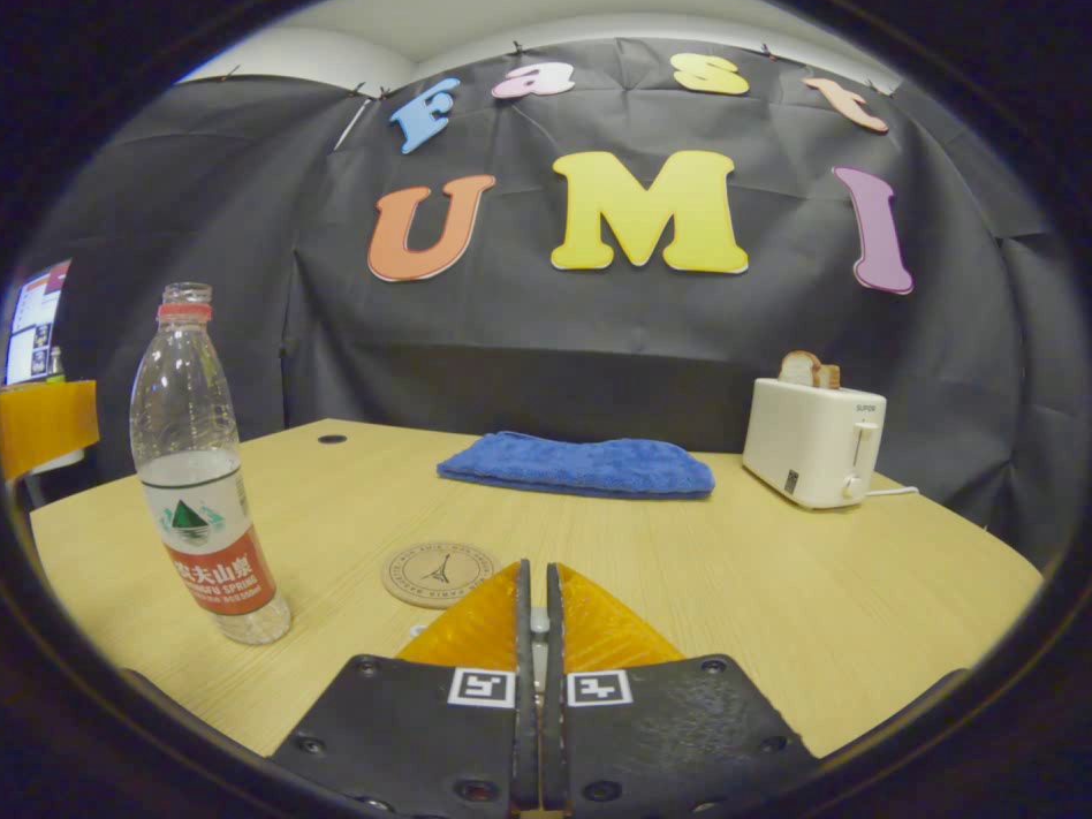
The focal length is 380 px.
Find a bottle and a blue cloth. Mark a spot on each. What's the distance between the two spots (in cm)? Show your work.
Bottle: pixel (213, 494), depth ≈ 13.4 cm
Blue cloth: pixel (634, 469), depth ≈ 49.1 cm
Offset in the image plane ≈ 29.1 cm
Depth offset = 49.1 − 13.4 = 35.7 cm
Distance = √(offset in the image plane² + depth offset²) = √(29.1² + 35.7²) = 46.1 cm
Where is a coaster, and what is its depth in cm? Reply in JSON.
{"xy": [433, 573], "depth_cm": 26.5}
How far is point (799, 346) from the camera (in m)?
0.551
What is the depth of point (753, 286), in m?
0.553
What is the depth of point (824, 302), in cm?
50.4
